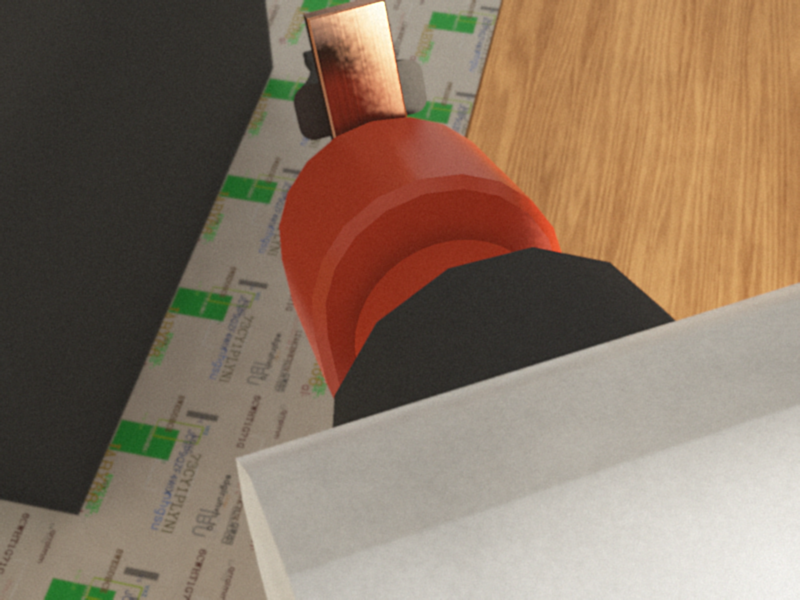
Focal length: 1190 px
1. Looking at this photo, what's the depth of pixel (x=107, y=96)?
1113 millimetres
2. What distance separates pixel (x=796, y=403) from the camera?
144 millimetres
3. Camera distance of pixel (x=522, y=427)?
149 millimetres
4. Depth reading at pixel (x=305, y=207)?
278 millimetres
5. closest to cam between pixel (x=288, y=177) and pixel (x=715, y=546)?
pixel (x=715, y=546)
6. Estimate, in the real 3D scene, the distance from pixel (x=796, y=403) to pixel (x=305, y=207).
155 millimetres
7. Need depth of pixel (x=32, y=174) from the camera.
990 millimetres
